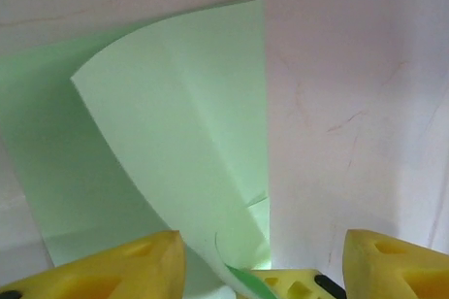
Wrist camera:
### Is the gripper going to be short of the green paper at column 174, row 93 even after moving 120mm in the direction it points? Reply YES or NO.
NO.

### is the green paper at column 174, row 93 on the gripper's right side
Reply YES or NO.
NO.

